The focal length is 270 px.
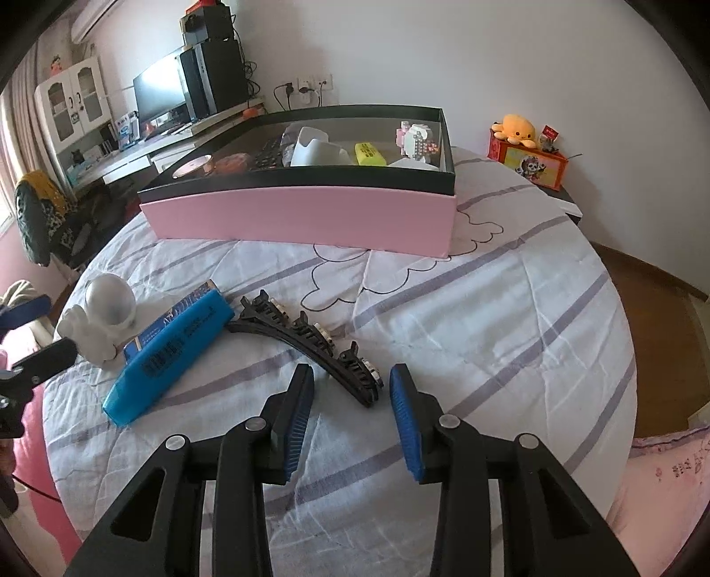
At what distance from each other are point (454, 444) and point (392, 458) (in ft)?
0.13

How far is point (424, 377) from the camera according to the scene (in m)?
0.12

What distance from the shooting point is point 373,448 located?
9.9cm

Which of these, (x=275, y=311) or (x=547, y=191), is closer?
(x=275, y=311)

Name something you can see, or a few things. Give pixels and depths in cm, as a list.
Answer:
- black toothed plastic hair clip (310, 342): 12.9 cm
- round counter (510, 311): 13.4 cm
- bright blue oblong plastic case (172, 351): 12.6 cm

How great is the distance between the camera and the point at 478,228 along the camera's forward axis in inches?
7.29

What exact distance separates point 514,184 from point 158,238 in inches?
14.83

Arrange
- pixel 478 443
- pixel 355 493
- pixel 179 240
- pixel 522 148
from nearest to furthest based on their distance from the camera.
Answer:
pixel 478 443 < pixel 355 493 < pixel 179 240 < pixel 522 148

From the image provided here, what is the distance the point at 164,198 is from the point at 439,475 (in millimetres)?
267

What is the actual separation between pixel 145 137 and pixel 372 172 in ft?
6.57

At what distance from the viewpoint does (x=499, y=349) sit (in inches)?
4.77

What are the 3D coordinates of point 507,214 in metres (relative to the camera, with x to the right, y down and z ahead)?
(0.134, -0.076, 0.195)

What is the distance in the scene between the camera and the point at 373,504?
8.4cm

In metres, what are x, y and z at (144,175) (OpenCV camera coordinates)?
(-1.637, -1.032, 1.551)

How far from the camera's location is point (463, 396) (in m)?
0.11

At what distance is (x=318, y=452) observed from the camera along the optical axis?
100mm

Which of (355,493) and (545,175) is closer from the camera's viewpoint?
(355,493)

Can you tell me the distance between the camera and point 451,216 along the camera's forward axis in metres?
0.14
